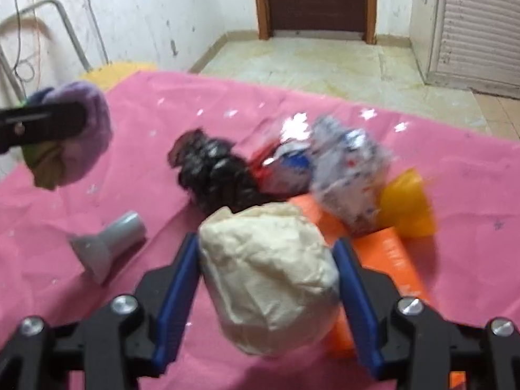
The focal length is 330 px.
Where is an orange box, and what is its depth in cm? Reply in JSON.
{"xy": [393, 256], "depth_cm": 15.0}
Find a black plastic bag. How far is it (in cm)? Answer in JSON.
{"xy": [213, 169], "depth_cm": 18.9}
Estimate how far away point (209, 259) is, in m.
0.106
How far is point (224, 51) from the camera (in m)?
2.334
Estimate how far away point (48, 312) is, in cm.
15.6
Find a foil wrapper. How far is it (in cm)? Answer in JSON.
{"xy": [348, 166], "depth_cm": 15.6}
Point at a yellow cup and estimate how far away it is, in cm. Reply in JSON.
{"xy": [409, 198], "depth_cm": 16.6}
